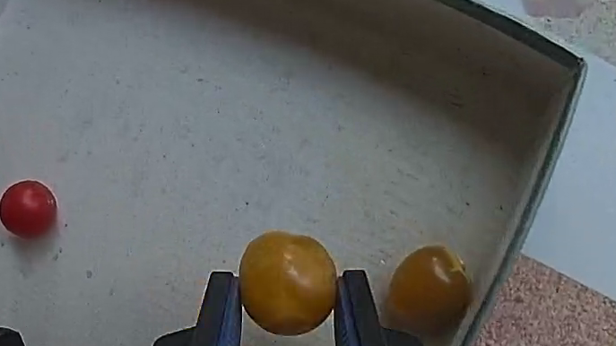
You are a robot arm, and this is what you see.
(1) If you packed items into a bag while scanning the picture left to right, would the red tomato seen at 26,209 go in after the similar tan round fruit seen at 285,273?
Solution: No
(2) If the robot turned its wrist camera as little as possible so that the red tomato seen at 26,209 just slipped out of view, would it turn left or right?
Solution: Right
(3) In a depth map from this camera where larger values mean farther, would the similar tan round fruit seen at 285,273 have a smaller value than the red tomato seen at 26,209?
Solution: Yes
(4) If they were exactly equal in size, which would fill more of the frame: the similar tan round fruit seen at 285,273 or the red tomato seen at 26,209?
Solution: The similar tan round fruit
